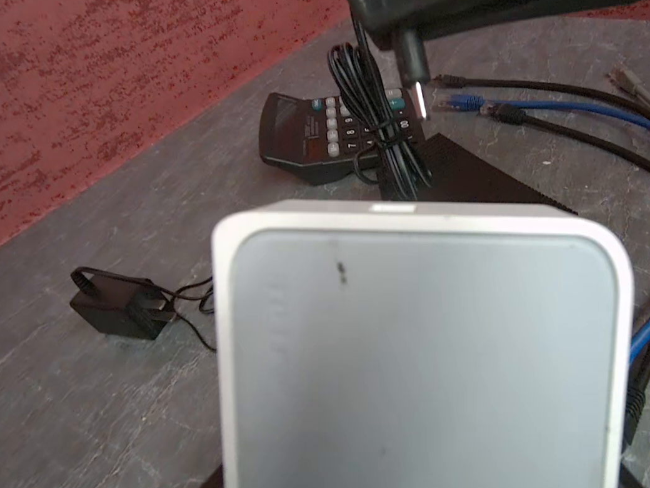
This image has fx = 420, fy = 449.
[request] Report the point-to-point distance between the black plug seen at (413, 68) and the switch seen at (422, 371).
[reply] Close to 2.9 inches.
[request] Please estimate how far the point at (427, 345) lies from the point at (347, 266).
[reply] Best guess: 0.7 inches.
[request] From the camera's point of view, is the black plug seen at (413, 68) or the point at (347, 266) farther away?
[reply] That's the black plug seen at (413, 68).
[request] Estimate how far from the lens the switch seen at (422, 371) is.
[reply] 2.8 inches from the camera.
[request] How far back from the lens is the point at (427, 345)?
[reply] 2.7 inches or so.
